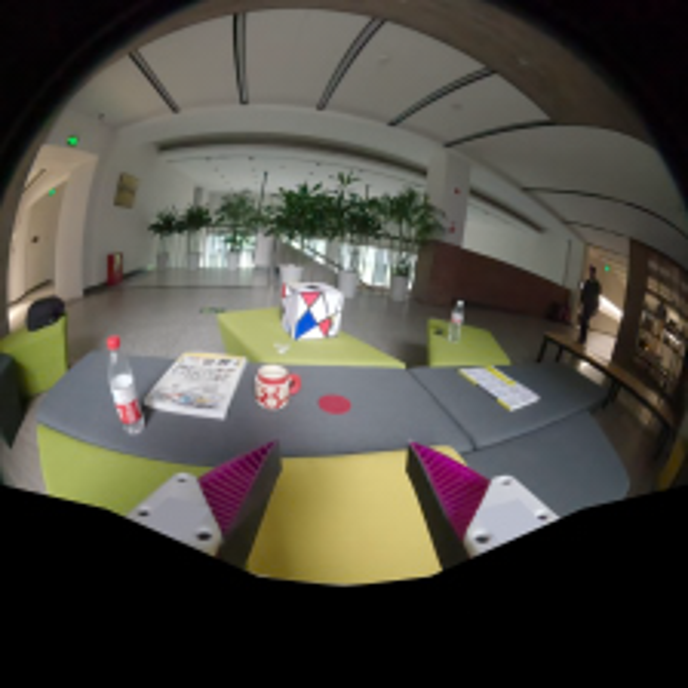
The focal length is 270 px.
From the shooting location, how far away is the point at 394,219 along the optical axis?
4052mm

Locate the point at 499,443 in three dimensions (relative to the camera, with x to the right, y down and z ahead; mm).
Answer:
(424, 276, 610)

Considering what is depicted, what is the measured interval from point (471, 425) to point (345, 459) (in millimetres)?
413

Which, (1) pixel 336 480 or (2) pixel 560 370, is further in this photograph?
(2) pixel 560 370

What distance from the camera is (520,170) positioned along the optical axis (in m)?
3.497

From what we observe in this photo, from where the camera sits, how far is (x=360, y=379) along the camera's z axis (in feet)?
2.879

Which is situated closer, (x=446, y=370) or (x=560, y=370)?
(x=446, y=370)

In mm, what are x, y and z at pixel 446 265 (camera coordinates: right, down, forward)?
(1908, -1445, 4616)

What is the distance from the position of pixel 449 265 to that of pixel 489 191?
3.417 meters

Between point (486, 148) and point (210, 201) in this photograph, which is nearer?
point (486, 148)

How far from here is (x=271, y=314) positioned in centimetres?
139.0

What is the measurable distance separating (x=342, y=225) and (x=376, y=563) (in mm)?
4271

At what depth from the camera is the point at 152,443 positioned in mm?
432

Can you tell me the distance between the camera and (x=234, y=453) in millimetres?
484

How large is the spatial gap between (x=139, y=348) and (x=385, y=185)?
790.0cm

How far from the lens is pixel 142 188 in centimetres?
381.4

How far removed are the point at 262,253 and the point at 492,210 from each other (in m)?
6.954

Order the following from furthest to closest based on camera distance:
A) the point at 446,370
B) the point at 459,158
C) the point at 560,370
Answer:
the point at 459,158 > the point at 560,370 > the point at 446,370

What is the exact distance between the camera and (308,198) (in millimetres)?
3447

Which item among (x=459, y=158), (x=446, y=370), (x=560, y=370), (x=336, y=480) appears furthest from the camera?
(x=459, y=158)

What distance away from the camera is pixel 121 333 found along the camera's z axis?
1787 mm

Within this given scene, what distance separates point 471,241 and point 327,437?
37.745 feet

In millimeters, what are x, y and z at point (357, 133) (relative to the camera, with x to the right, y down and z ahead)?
(246, -3859, 3810)
